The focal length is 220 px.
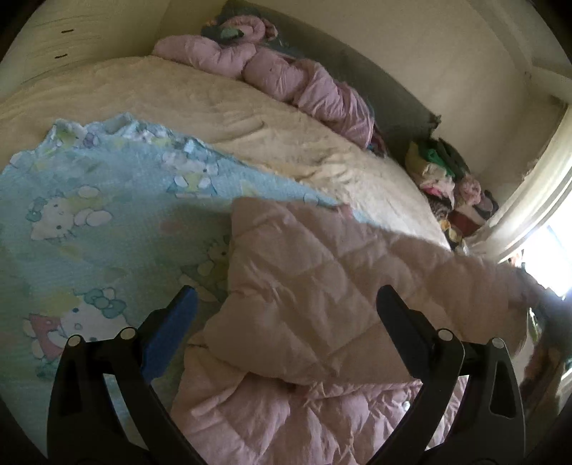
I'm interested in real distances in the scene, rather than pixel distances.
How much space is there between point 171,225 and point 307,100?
1.044m

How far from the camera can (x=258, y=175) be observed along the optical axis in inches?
14.77

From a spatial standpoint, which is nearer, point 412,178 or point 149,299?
point 149,299

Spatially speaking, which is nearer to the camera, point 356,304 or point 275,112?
point 356,304

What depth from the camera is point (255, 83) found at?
0.997 metres

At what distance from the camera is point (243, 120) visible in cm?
60.3

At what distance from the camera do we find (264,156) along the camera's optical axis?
0.486 m

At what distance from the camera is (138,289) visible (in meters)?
0.173

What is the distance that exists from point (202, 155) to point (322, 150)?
0.507 meters

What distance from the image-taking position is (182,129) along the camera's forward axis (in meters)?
0.416

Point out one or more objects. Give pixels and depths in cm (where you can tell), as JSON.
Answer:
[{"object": "blue blanket", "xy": [89, 200]}, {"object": "pink quilted jacket", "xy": [304, 304], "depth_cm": 18.2}]

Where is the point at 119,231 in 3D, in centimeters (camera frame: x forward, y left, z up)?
(19.8, 18.9, -0.4)

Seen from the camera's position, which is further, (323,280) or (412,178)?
(412,178)

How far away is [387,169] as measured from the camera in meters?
1.171

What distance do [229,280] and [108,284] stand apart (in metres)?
0.125

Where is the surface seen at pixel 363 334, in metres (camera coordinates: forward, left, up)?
(0.176, -0.071, -0.098)

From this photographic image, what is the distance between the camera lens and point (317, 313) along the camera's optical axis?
0.587 feet

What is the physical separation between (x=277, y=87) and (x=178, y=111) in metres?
0.715
